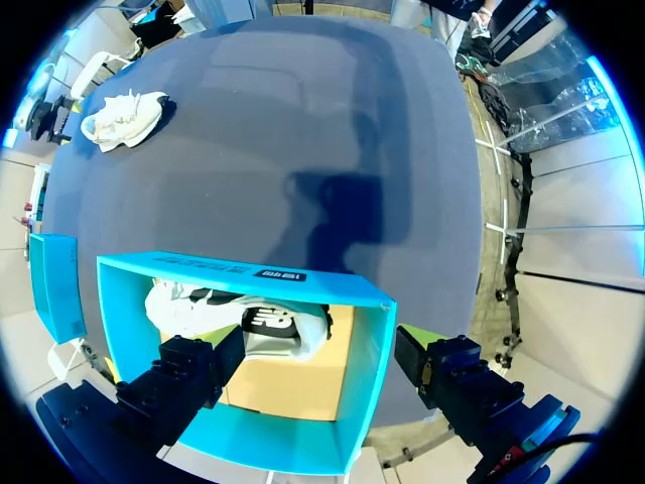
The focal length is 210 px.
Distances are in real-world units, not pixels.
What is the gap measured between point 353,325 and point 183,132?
46.1cm

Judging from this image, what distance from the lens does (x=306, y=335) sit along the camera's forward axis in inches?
7.86

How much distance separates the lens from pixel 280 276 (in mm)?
235

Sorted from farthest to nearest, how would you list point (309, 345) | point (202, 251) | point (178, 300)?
point (202, 251) > point (178, 300) > point (309, 345)

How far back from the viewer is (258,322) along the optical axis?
26.6 centimetres

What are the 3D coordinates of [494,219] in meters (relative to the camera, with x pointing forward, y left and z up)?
(1.106, -1.199, 0.189)

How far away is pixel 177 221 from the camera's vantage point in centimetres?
30.5

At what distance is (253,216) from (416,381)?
29.4cm

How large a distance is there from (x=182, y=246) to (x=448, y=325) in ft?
1.597

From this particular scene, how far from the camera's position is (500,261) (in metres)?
1.117

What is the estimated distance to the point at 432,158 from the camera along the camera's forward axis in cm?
31.4

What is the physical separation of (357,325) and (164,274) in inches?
10.02

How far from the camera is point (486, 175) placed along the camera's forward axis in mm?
1098

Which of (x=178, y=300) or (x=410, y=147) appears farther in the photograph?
(x=410, y=147)

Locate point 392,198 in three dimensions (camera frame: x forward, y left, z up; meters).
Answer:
(0.313, -0.111, 0.075)

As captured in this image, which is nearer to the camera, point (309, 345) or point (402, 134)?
point (309, 345)

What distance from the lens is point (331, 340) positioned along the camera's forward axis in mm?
309

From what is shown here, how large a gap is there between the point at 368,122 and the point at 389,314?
0.303m

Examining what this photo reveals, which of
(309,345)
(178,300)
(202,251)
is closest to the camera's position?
(309,345)

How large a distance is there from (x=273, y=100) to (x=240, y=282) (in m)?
0.318

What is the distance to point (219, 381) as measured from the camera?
0.232ft

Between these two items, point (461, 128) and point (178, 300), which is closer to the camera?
point (178, 300)

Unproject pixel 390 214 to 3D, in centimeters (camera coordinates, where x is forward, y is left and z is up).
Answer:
(31.3, -10.7, 5.0)
